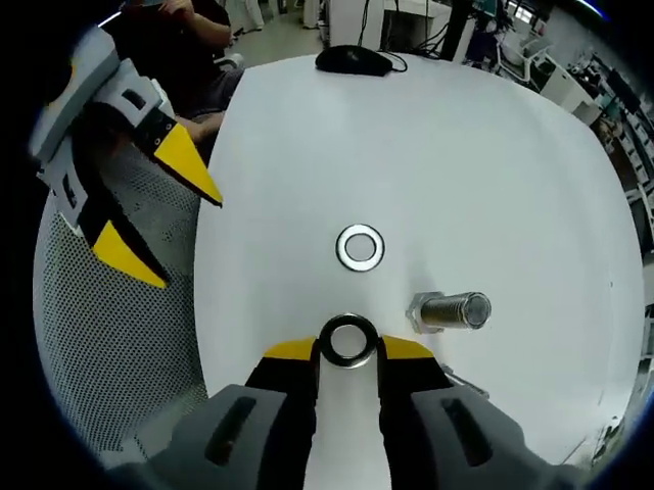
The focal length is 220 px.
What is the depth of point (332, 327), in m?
0.129
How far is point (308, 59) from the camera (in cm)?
26.6
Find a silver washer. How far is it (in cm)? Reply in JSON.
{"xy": [360, 265], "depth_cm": 15.9}
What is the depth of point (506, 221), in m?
0.169
